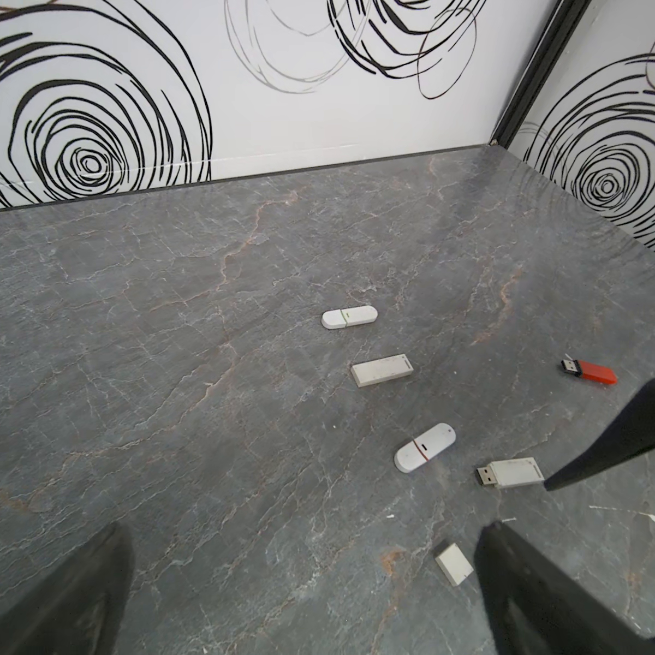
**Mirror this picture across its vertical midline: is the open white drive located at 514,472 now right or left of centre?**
left

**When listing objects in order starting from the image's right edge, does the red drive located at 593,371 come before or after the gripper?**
before

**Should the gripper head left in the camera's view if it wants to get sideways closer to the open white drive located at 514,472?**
no

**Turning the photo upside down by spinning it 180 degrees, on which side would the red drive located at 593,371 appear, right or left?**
left

